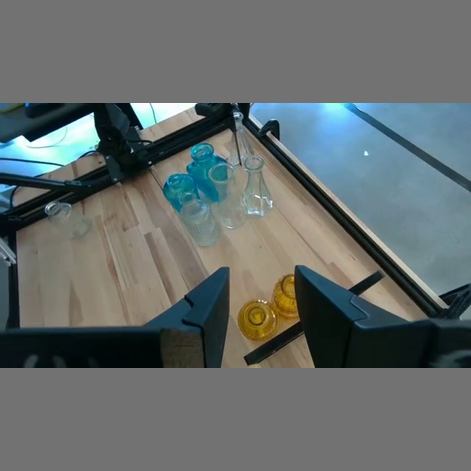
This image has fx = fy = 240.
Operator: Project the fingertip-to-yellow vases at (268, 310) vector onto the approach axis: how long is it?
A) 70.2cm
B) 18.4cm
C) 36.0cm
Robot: B
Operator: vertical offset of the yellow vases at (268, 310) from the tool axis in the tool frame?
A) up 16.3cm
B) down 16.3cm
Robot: B
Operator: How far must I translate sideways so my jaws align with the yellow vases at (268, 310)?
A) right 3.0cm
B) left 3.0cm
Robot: A
